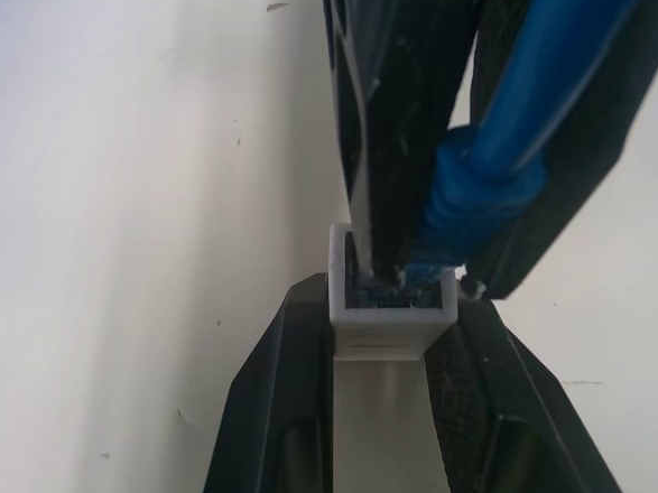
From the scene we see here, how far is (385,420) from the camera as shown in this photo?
8.8 cm

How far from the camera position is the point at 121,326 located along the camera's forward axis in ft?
0.337

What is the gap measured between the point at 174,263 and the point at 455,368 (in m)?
0.071

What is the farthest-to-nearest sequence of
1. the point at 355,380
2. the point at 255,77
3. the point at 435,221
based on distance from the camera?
the point at 255,77
the point at 355,380
the point at 435,221

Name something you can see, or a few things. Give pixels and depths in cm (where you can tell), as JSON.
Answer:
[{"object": "blue cable", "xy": [472, 161]}, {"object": "white coupler", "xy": [392, 313], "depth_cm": 7.2}]

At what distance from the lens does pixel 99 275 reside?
10.8 cm

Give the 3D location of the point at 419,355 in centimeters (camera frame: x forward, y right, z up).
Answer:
(8.8, 1.8, -2.2)

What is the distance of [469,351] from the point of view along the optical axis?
0.066 m

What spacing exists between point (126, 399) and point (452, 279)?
0.076m

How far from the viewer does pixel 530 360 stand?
65mm

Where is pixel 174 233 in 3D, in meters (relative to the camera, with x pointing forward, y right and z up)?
(0.110, -0.038, 0.003)

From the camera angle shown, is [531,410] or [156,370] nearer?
[531,410]

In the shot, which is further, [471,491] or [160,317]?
[160,317]

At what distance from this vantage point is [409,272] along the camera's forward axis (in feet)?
0.194

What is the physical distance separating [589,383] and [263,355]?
7.0cm

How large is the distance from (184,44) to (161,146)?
0.035 meters

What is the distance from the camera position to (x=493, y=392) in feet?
0.197

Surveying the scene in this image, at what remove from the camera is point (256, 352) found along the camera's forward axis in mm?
67
